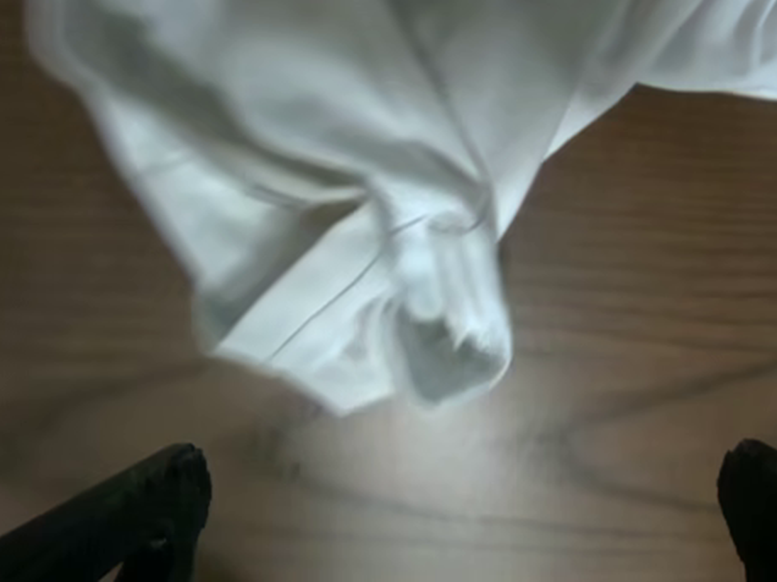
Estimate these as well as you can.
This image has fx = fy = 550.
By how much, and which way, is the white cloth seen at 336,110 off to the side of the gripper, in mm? Probably 39 mm to the left.
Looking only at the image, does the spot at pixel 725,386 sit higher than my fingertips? Yes.
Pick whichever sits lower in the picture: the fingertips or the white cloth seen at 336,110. In the picture, the fingertips appear lower than the white cloth seen at 336,110.
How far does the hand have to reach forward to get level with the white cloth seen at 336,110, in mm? Looks like 100 mm.
